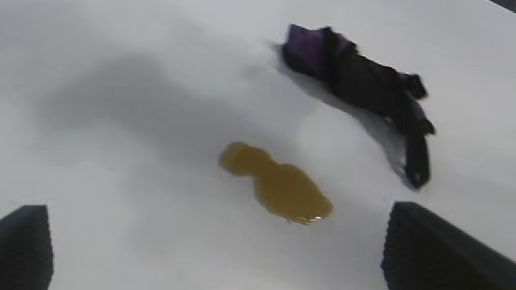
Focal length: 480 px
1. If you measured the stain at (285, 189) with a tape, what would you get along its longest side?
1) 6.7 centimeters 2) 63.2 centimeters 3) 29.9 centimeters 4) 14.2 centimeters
1
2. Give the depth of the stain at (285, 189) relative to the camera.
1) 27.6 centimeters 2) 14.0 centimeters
1
